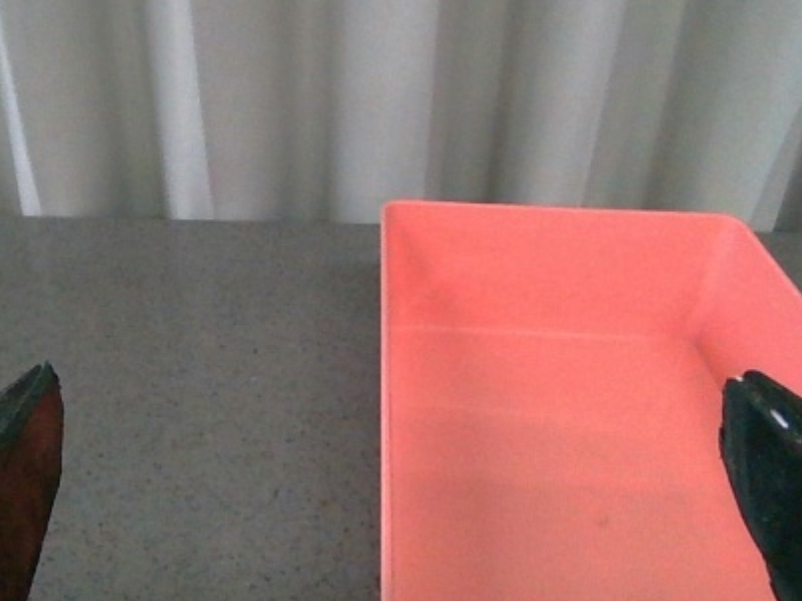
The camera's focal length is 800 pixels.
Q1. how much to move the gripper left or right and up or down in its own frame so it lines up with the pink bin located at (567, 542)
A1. 5.0 in right and 11.6 in down

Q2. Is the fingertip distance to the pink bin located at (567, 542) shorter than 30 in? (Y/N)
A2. Y

